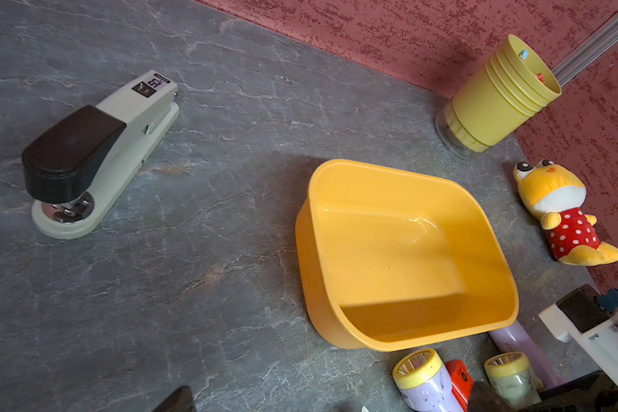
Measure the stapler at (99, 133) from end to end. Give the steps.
True span: about 13.8 cm
Opposite edges: (34, 222), (146, 72)
Span in the image = sqrt((146 - 34)^2 + (222 - 72)^2) = 187 px
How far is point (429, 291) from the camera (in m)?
0.35
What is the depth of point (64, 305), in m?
0.19
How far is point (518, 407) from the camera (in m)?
0.31
